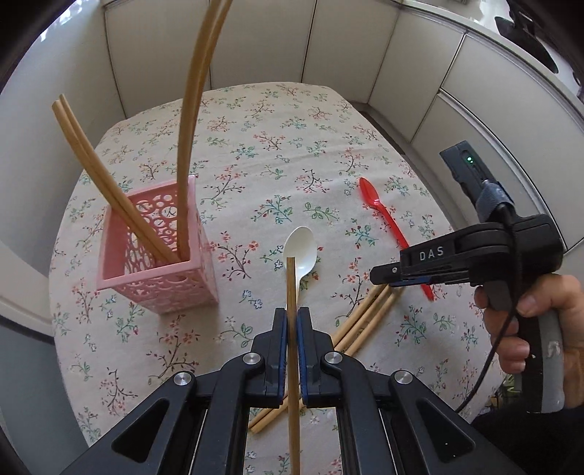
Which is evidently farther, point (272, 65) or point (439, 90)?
point (272, 65)

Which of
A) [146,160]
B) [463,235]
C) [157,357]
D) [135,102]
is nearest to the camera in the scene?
[463,235]

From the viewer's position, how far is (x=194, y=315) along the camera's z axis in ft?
0.671

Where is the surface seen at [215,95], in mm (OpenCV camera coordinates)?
(-177, -366, 394)

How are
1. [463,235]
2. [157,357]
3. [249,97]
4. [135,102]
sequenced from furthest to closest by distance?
[135,102]
[249,97]
[157,357]
[463,235]

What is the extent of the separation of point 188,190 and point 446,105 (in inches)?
37.49

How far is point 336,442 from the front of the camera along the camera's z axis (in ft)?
0.542

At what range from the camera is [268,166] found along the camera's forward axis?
1.028 feet

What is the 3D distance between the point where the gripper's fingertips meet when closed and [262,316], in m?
0.093

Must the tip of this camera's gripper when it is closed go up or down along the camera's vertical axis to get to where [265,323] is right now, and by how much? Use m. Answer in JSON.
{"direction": "down", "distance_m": 0.030}

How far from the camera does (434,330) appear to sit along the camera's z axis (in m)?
0.231

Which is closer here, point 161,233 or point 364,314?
point 161,233

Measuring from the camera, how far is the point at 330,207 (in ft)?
0.940

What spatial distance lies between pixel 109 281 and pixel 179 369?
0.116m

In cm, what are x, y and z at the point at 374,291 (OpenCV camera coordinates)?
(9.0, 3.8, 23.6)

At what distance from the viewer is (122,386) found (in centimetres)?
15.4

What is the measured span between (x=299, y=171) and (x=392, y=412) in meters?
0.314

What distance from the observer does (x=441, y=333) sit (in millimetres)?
230

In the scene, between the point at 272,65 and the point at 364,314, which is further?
the point at 272,65

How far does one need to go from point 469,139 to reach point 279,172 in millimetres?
759

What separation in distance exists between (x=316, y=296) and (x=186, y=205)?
0.508ft

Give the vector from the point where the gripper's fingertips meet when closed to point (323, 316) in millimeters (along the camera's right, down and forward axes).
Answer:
(32, 26, 94)

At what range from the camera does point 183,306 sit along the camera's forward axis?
193 millimetres

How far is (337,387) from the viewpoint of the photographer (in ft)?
0.230

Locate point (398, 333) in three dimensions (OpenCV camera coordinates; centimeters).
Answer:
(11.9, 8.7, 22.5)

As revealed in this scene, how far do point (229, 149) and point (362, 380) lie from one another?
0.356 m

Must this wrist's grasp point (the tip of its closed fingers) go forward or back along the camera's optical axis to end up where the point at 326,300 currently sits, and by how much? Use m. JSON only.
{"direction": "forward", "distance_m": 0.101}
